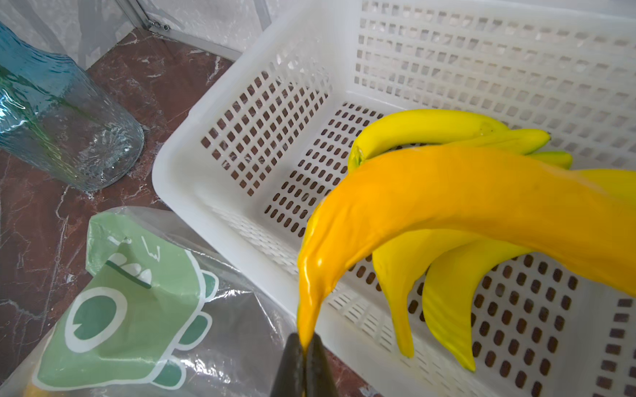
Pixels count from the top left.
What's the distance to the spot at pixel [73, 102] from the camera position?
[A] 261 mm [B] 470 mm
A
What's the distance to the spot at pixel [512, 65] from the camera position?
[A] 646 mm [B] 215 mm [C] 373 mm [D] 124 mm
B
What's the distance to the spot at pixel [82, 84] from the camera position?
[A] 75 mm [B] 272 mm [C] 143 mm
B
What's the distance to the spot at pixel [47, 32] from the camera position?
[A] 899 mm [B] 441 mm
B
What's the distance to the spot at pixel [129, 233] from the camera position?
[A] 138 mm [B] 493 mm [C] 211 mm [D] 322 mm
C
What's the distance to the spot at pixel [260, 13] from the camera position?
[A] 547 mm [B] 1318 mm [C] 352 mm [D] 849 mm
C
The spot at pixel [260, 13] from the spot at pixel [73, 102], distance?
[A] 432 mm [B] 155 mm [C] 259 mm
C
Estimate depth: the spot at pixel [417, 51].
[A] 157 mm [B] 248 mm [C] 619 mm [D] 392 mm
B
